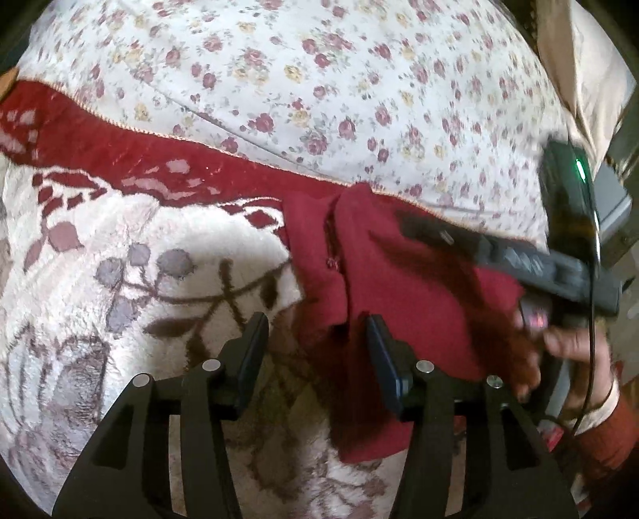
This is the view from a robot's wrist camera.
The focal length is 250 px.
Of pixel 398,84 and pixel 438,174, the shallower in depth is pixel 398,84.
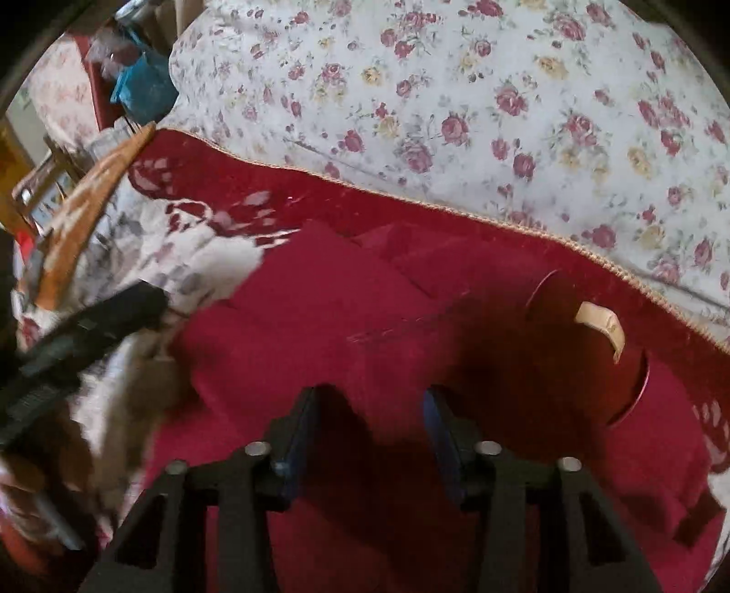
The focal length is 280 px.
Of pixel 316,468 and pixel 223,111, the shallower in depth is pixel 316,468.
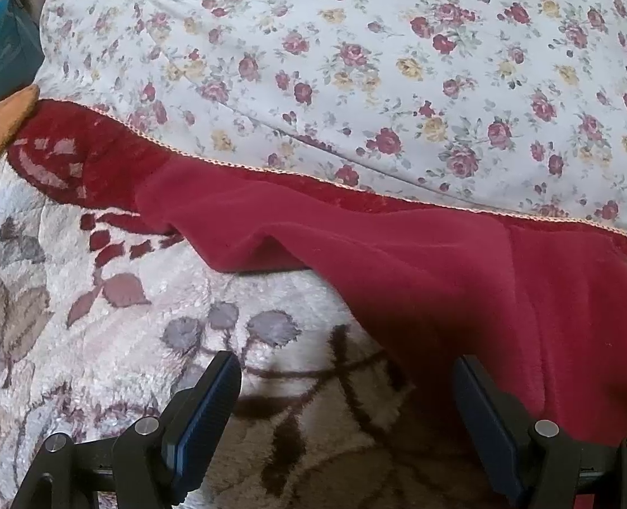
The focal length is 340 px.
Of pixel 280,403 and pixel 412,320, the shallower in depth is pixel 412,320.
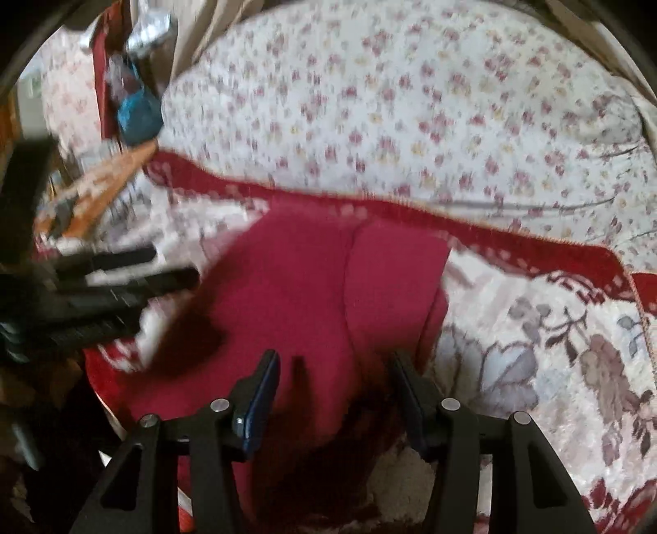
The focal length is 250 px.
Of pixel 177,116 and pixel 516,276, the shallower in depth is pixel 516,276.
